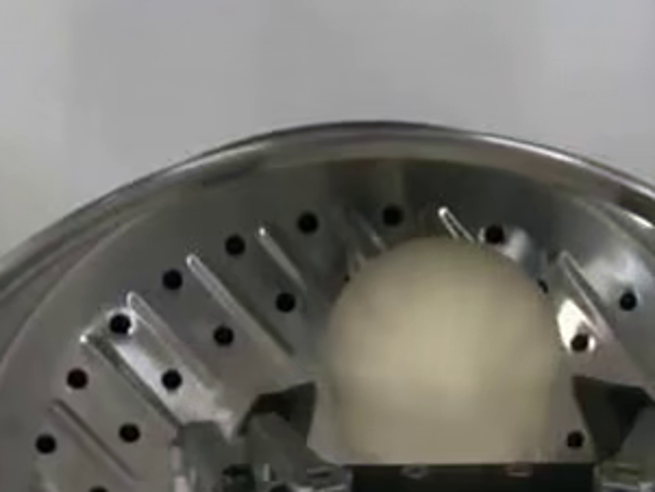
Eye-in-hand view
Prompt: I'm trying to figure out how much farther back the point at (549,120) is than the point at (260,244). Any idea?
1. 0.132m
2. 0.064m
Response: 1. 0.132m

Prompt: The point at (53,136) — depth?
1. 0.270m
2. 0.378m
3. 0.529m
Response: 2. 0.378m

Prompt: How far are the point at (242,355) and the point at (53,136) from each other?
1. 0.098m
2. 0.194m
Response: 2. 0.194m

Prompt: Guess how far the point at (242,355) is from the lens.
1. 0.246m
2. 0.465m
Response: 1. 0.246m

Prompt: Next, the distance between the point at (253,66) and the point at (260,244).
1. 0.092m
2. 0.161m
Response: 2. 0.161m

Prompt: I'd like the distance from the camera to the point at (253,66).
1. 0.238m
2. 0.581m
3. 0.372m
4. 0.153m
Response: 3. 0.372m

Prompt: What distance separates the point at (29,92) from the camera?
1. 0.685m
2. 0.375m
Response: 2. 0.375m

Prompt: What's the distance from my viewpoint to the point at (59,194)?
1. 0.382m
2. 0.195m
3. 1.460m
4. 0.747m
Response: 1. 0.382m

